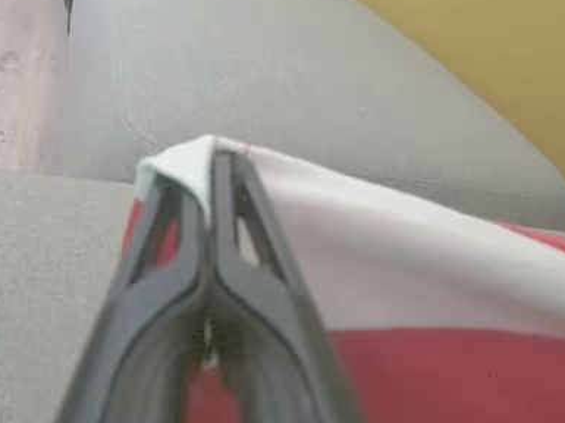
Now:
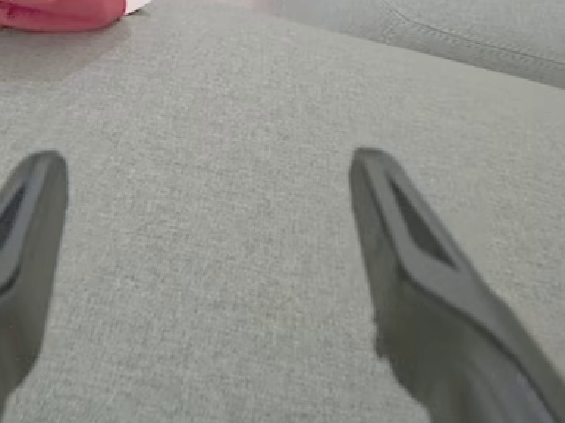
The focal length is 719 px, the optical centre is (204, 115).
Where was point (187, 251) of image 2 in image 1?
out of view
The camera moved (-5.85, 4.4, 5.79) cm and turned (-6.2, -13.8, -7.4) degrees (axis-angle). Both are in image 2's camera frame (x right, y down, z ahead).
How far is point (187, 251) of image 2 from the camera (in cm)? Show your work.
In image 1: out of view, so can't triangulate
Depth ≈ 25.7 cm
